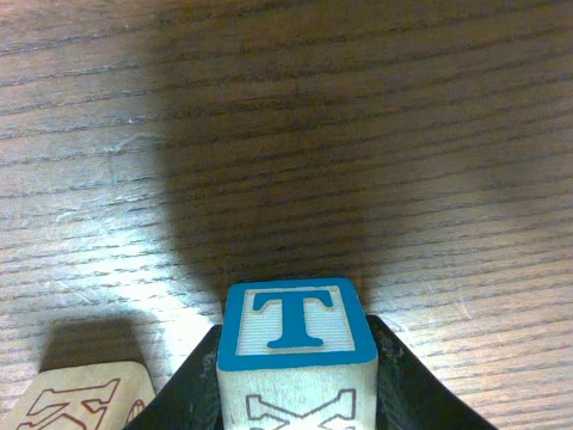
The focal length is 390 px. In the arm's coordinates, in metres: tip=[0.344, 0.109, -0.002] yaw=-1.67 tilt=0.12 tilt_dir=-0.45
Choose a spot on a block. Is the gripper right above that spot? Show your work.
Block: pixel (296, 369)
Where the gripper would land: (284, 334)
Error right in the picture ≈ 0.001 m
Error up in the picture ≈ 0.015 m (as if seen from straight overhead; perspective puts the point's pixel below the landing spot)
Picture right, in the arm's axes = (cos(yaw), sin(yaw)) = (cos(-1.67), sin(-1.67)) = (-0.099, -0.995)
Picture up, in the arm's axes = (-sin(yaw), cos(yaw)) = (0.995, -0.099)
Move = error right * picture right + error up * picture up = 0.001 * (-0.099, -0.995) + 0.015 * (0.995, -0.099) = (0.015, -0.002) m
Target = tip + move = (0.344, 0.109) + (0.015, -0.002) = (0.359, 0.107) m
Length of the move = sqrt(0.015^2 + (-0.002)^2) = 0.015 m
Lined up (within 0.02 m)? 0.015 < 0.02, so yes
